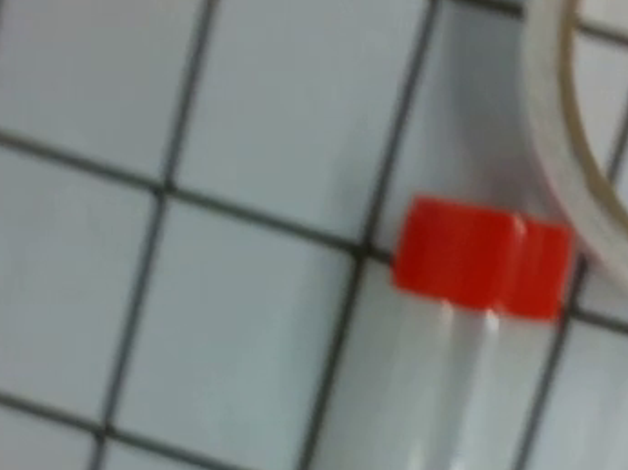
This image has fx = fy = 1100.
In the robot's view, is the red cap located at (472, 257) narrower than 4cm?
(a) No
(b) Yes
b

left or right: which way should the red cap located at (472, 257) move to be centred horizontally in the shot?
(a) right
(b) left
b

